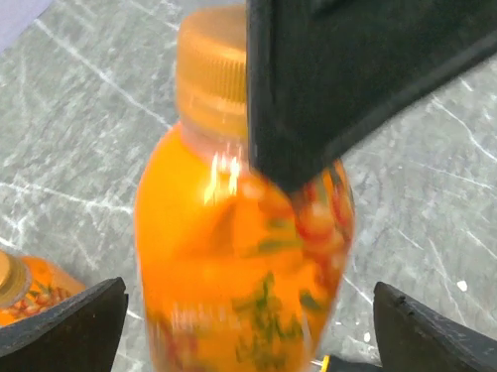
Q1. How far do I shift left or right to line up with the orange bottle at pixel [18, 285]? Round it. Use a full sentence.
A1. The lateral shift required before the jaws line up with the orange bottle at pixel [18, 285] is 18 centimetres left.

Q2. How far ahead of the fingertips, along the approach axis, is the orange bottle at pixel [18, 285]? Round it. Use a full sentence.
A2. The forward distance from the fingertips along the gripper's axis to the orange bottle at pixel [18, 285] is 9 centimetres.

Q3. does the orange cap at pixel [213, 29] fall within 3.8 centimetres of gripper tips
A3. no

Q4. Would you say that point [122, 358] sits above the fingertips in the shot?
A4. No.

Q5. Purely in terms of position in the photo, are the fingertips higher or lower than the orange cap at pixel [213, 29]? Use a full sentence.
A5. The fingertips are lower in the photo.

